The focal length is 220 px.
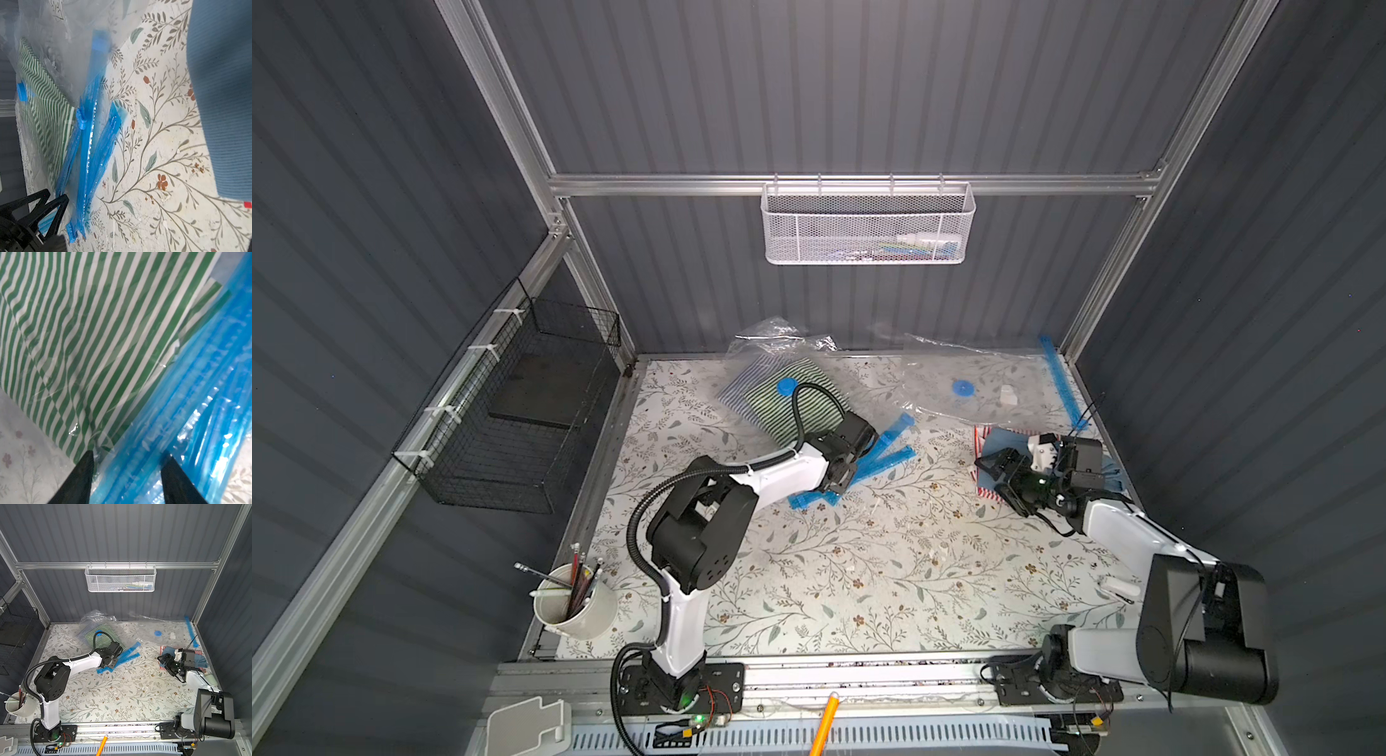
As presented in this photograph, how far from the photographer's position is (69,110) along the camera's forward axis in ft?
1.10

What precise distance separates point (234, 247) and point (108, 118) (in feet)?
0.62

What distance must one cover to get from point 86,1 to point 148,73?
0.17 metres

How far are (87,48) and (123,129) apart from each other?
0.450 feet

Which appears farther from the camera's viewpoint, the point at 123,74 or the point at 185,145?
the point at 123,74

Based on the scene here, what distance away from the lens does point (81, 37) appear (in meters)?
0.34

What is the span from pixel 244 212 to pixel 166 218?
85 millimetres

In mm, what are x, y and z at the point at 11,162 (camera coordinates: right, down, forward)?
(-406, 122, 871)

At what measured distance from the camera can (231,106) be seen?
0.356ft

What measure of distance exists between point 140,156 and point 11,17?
1.588 ft

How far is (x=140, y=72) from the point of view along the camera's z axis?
22.9cm

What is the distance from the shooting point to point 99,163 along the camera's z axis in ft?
0.98

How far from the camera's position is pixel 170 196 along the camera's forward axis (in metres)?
0.20

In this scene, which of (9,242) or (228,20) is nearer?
(228,20)

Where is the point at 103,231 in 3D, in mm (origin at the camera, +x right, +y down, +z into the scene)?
(-30, 143, 327)

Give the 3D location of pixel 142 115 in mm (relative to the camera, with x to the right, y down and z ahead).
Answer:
(19, -11, 231)

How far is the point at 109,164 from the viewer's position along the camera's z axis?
0.30m

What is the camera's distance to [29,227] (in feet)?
1.03

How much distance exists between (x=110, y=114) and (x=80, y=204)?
151mm

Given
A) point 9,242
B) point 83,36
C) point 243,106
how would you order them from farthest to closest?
point 83,36 > point 9,242 > point 243,106

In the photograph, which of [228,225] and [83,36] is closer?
[228,225]

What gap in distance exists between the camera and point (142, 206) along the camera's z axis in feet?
0.80

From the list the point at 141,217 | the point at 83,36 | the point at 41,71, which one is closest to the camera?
the point at 141,217
